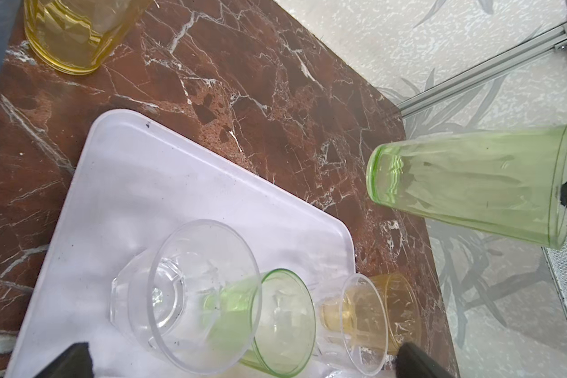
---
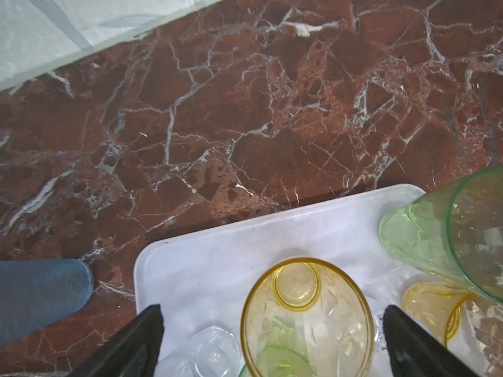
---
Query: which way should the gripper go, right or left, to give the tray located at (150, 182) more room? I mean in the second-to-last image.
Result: Right.
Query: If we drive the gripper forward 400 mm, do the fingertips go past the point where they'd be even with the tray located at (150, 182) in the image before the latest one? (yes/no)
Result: Yes.
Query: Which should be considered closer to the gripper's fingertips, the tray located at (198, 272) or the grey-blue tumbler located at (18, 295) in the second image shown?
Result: The tray.
